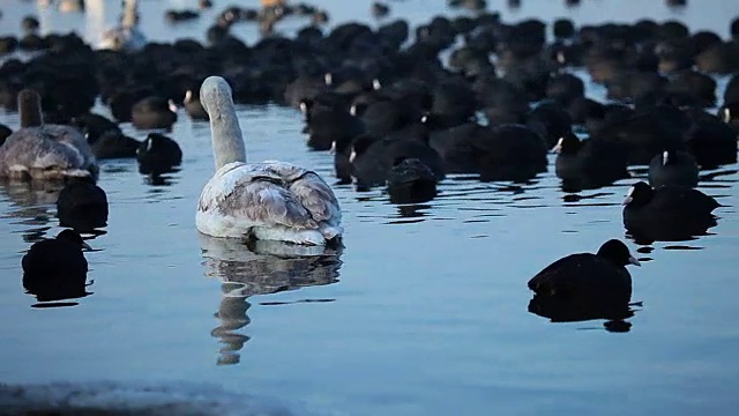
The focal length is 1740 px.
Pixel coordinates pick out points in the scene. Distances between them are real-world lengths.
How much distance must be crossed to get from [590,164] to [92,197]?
5.67m

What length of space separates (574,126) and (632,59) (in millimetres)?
10621

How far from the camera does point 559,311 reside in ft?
36.8

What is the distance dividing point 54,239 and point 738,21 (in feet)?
110

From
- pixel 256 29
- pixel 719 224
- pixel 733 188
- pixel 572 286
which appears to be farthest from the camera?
pixel 256 29

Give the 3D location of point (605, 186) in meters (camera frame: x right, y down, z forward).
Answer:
(2.48, -0.22, 18.28)

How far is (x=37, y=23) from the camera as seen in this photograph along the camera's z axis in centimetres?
6375

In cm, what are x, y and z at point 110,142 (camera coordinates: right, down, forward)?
(-349, -88, 2342)

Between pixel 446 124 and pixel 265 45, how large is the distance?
74.8ft

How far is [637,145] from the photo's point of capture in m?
21.4

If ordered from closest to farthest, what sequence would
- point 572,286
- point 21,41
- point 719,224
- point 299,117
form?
point 572,286
point 719,224
point 299,117
point 21,41

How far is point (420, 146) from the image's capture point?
2014 centimetres

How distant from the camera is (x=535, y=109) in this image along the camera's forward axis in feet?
81.6

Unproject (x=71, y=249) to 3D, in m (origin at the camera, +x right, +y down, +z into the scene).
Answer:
(-2.25, 0.31, 13.10)

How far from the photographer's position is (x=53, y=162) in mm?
20250

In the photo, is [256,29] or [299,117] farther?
[256,29]

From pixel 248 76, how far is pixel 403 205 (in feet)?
64.3

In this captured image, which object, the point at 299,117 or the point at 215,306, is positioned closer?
the point at 215,306

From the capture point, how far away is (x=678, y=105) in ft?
83.4

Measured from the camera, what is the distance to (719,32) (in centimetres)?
4662

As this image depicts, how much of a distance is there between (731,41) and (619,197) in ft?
68.1

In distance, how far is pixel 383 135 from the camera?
2283 centimetres
